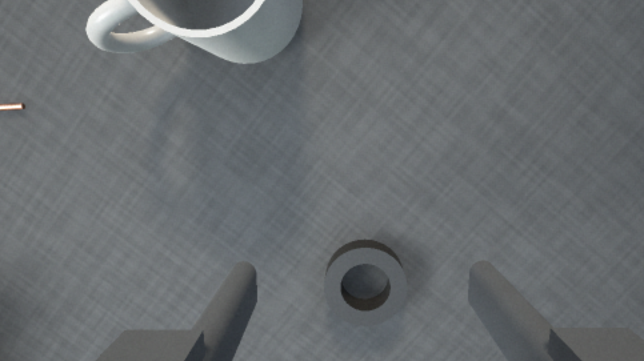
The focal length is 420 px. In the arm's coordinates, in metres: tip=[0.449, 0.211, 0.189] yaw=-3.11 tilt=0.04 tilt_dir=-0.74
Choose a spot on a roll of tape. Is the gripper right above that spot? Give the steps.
Roll of tape: pixel (372, 305)
Where the gripper would land: (358, 225)
Offset right in the picture ≈ 0.009 m
Offset up in the picture ≈ -0.051 m
Picture right, in the arm's axes = (cos(yaw), sin(yaw)) = (cos(-3.11), sin(-3.11)) = (-1.000, -0.032)
Picture up, in the arm's axes = (-sin(yaw), cos(yaw)) = (0.032, -1.000)
Move = offset right × picture right + offset up × picture up = 0.009 × (-1.000, -0.032) + (-0.051) × (0.032, -1.000) = (-0.011, 0.051) m
Goal = tip + move = (0.449, 0.211) + (-0.011, 0.051) = (0.438, 0.262) m
Distance to move = √((-0.011)² + 0.051²) = 0.052 m
Lined up (within 0.02 m)? 0.052 ≥ 0.02, so no
